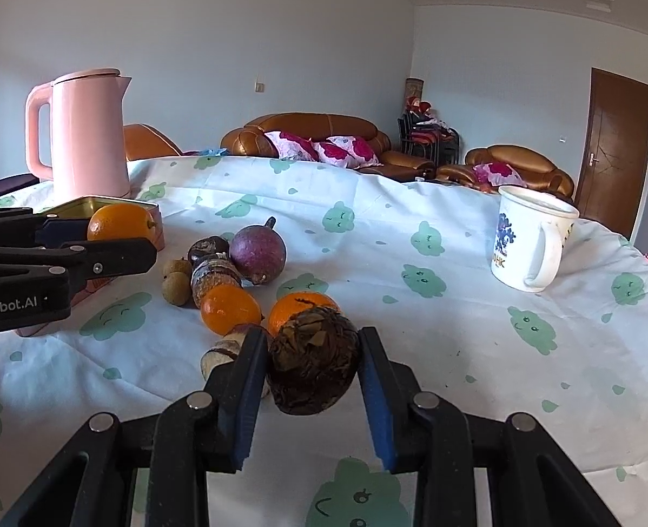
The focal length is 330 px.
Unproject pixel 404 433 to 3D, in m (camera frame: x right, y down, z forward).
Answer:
(0.019, 0.039, 0.068)

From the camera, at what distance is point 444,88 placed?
387.2 centimetres

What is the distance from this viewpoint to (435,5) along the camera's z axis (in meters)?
3.479

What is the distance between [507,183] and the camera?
2900mm

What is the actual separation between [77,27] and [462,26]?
4.424 meters

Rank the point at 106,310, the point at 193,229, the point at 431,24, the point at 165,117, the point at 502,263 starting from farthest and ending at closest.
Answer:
the point at 431,24, the point at 165,117, the point at 193,229, the point at 502,263, the point at 106,310

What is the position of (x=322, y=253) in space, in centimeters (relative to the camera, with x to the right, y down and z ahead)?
(-0.1, -1.1, 35.2)

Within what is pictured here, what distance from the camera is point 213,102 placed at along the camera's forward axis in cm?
252.7

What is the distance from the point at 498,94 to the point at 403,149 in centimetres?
150.7

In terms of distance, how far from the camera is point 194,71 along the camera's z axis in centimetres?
227.8

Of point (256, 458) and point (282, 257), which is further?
point (282, 257)

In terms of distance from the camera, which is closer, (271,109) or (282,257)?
(282,257)

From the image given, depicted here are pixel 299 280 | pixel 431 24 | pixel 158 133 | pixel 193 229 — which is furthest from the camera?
pixel 431 24

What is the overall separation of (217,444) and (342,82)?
155.47 inches

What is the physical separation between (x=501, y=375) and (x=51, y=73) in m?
2.801

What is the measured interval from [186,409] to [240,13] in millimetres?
3263

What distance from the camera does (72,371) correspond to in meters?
0.159

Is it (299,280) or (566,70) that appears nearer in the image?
(299,280)

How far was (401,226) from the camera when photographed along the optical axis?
1.415ft

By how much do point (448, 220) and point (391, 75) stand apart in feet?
14.192

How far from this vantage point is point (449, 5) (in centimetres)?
334.6

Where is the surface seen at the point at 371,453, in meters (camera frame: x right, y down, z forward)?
(0.024, 0.095, 0.146)

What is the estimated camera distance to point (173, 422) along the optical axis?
0.211 ft
